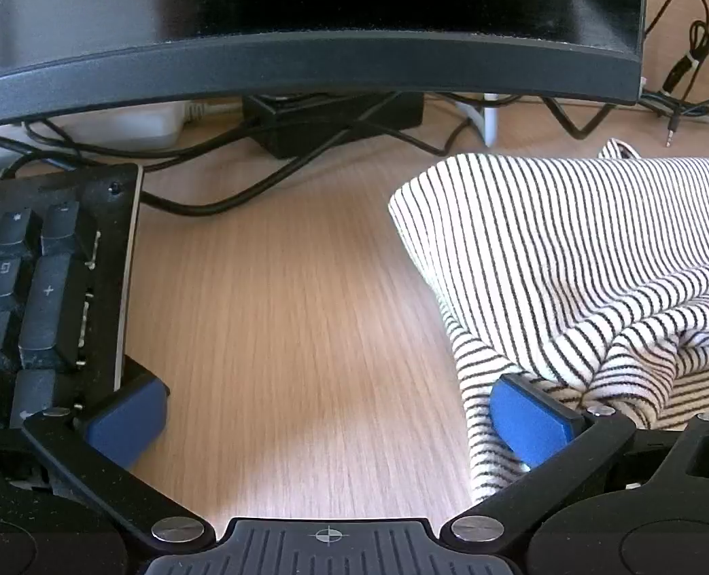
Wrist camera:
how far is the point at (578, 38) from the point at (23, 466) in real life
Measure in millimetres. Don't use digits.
one hundred eighty-seven millimetres
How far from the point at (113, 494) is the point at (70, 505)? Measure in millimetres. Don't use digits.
nine millimetres
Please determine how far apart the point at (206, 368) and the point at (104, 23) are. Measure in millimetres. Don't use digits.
one hundred sixteen millimetres
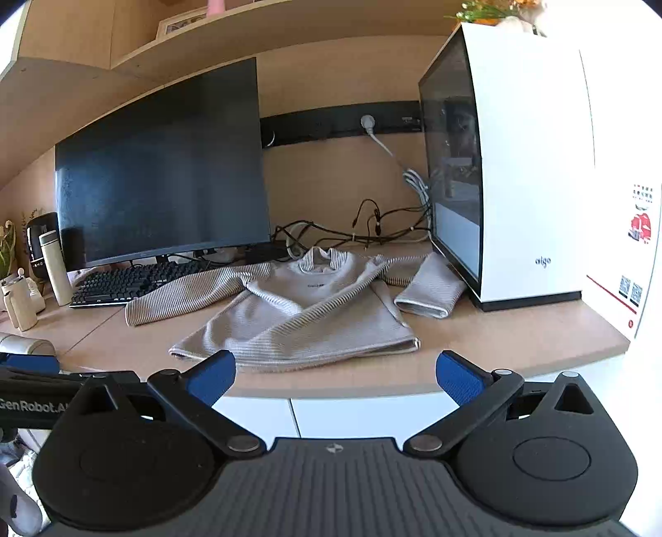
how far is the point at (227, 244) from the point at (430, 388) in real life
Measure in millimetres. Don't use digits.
five hundred twenty-seven millimetres
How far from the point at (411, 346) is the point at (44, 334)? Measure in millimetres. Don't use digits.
eight hundred thirty-eight millimetres
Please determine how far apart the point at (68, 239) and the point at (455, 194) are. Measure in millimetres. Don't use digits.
one thousand one hundred six millimetres
